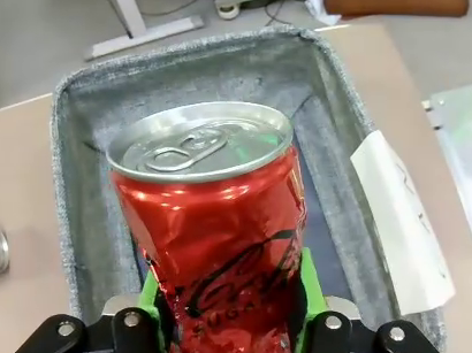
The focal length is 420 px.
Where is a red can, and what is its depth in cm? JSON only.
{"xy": [208, 182], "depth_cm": 10.3}
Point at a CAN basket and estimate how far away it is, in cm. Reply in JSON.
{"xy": [283, 68], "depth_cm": 35.4}
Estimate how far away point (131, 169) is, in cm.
11.2
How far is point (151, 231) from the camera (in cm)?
11.3
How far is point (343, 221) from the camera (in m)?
0.330
